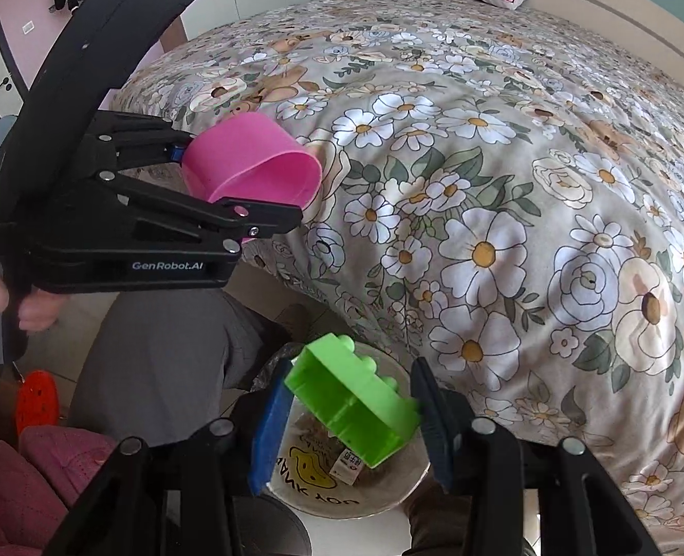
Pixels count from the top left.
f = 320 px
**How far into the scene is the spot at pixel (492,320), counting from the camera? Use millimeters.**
The spot at pixel (492,320) sits about 214 millimeters away.

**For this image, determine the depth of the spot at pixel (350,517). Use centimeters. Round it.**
That's 31 centimeters.

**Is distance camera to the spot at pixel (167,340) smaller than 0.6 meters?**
yes

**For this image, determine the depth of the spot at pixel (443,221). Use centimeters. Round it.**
Its depth is about 24 centimeters.

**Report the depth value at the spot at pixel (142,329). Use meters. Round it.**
Looks like 0.30 meters.

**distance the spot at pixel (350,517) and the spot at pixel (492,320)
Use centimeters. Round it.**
About 31 centimeters, straight-line.

